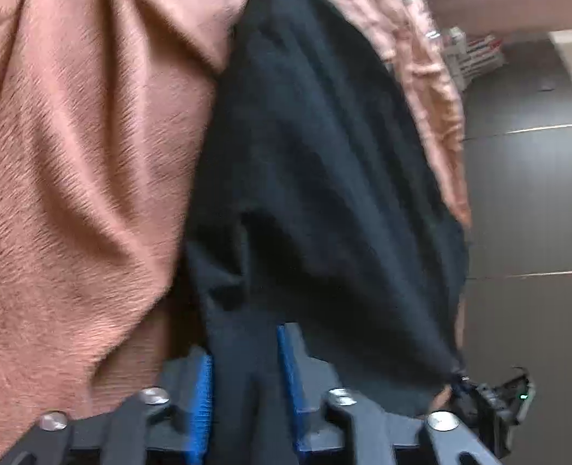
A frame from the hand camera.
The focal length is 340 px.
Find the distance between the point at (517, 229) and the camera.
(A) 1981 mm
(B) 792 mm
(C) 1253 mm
(C)
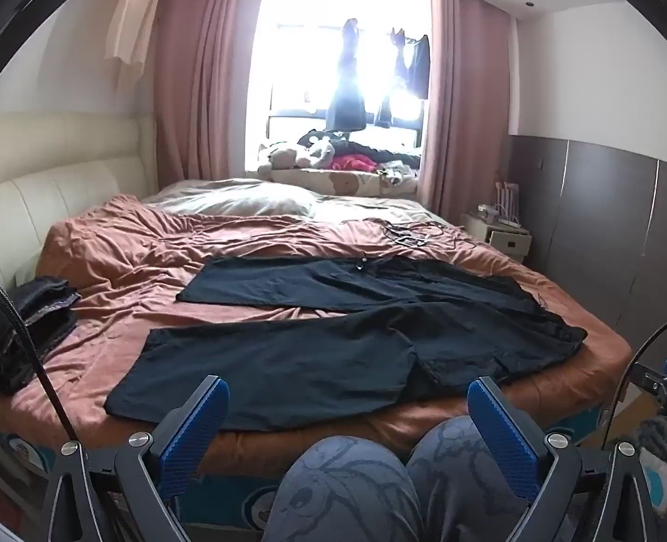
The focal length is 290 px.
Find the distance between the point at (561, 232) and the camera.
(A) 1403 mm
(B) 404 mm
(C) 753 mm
(A)
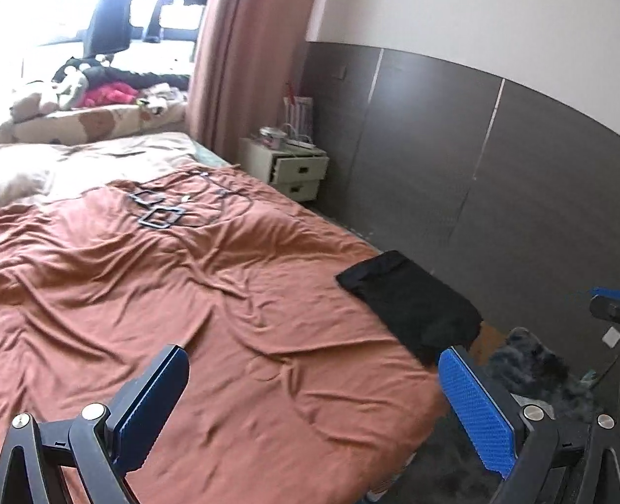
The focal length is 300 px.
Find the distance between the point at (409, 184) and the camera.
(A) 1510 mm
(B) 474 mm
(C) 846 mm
(A)
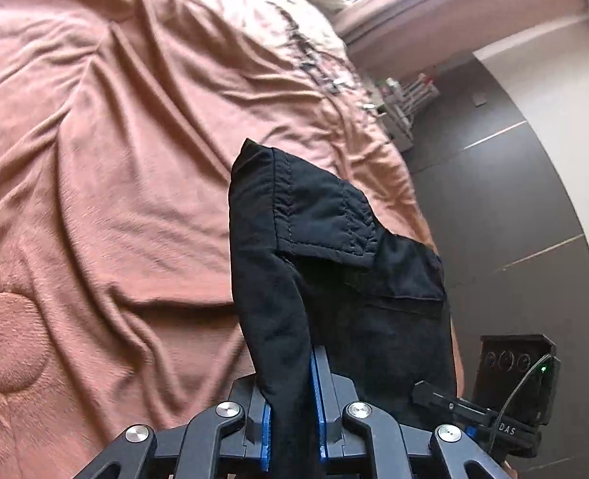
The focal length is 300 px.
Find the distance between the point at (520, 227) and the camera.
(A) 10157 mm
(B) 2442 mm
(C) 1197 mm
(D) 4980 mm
(C)
